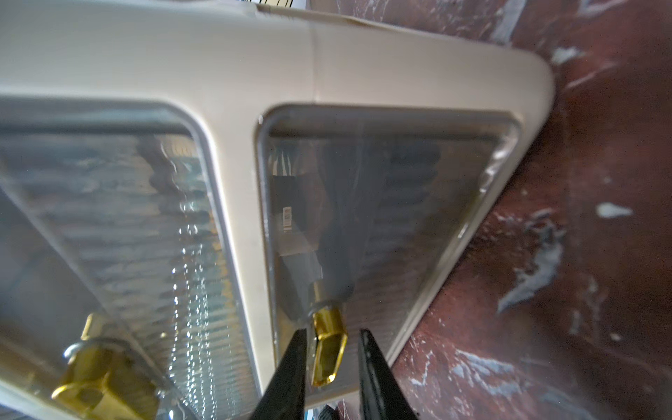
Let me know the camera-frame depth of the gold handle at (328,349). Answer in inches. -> 3.7 in.
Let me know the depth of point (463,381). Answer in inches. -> 4.2 in.
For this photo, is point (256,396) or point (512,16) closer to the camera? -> Point (512,16).
